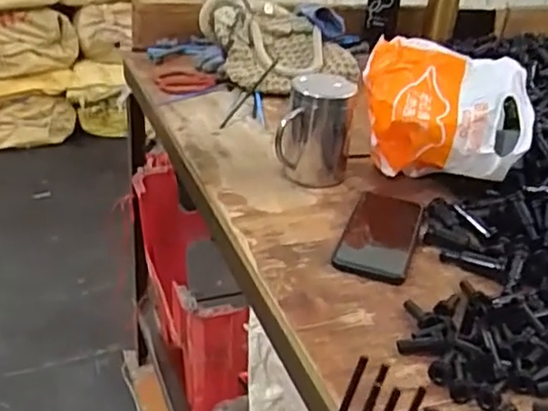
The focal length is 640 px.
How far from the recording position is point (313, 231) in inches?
26.89

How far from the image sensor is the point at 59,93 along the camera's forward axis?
2226 mm

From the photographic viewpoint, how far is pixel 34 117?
2.23 m

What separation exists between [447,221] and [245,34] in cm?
52.9

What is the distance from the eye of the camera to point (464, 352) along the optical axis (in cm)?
52.9

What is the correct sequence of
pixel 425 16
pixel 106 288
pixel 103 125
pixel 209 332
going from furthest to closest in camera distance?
pixel 103 125 > pixel 106 288 > pixel 425 16 > pixel 209 332

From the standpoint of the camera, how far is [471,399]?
0.49 metres

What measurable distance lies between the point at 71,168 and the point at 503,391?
1974 millimetres

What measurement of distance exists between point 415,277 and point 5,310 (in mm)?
1255

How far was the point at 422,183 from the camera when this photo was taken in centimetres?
80.0

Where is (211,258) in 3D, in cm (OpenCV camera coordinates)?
(-15.0, 12.7, 152.6)

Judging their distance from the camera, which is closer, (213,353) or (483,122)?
(483,122)

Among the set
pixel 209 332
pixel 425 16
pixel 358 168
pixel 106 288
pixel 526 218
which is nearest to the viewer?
pixel 526 218

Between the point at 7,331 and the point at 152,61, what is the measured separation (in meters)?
0.82

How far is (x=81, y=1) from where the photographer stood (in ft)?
7.08

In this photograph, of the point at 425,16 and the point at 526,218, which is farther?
the point at 425,16

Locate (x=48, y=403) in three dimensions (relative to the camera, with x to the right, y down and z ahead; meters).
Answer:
(-0.500, 0.438, 1.405)

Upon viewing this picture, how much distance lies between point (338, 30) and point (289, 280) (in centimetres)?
63.3

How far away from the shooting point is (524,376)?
1.671ft

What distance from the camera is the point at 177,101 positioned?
95.9cm

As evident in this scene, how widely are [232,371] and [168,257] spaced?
24.3 cm

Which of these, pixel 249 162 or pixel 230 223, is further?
pixel 249 162

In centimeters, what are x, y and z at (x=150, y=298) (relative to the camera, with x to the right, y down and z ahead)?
(-27.5, 20.8, 141.5)
